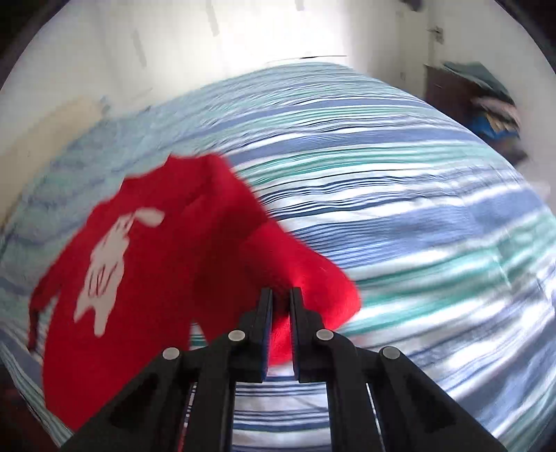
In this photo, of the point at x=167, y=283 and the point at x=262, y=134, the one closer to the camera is the point at x=167, y=283.
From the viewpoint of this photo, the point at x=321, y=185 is 24.9 centimetres away.
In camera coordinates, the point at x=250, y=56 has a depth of 143.8 centimetres.
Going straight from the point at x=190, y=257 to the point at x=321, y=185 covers 17.2 centimetres.
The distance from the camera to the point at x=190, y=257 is 21.8 centimetres.
